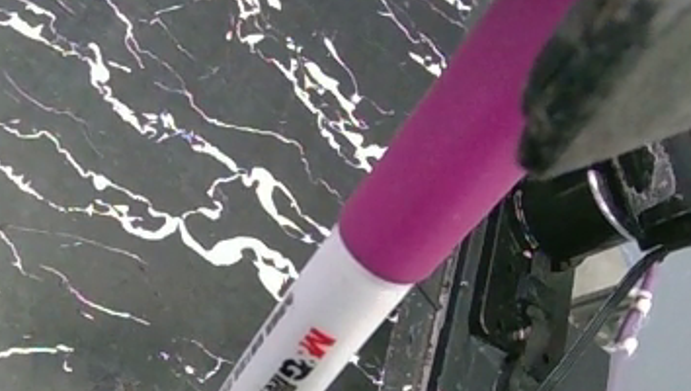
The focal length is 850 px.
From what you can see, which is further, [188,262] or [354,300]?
[188,262]

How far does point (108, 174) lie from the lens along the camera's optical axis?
1.237 ft

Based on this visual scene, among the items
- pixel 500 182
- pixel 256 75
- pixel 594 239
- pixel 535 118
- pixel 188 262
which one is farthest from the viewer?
pixel 594 239

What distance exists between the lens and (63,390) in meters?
0.324

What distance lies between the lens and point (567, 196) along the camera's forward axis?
0.514m

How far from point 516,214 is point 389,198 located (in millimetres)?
471

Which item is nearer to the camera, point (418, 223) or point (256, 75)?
point (418, 223)

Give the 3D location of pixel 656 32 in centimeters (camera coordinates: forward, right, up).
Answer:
(4.6, 1.5, 0.8)

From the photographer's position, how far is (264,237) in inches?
16.63

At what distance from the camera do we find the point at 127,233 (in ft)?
1.220

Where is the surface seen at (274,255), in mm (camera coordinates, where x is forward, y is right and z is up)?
(422, -36, -30)

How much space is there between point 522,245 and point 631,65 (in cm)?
49.9

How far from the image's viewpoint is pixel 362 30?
530 mm

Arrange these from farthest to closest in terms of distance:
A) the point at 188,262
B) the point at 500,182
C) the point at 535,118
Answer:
the point at 188,262, the point at 500,182, the point at 535,118

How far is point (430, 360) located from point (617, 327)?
17.0 centimetres

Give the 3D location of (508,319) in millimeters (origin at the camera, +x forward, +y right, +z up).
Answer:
(510, 93, -73)

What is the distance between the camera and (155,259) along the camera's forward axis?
37.6 centimetres

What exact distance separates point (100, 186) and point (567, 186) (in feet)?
0.900

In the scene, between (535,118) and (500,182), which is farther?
(500,182)

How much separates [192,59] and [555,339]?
272 mm

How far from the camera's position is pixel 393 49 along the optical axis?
0.543m

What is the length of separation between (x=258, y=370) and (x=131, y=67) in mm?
338

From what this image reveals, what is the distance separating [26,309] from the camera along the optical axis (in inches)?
12.87
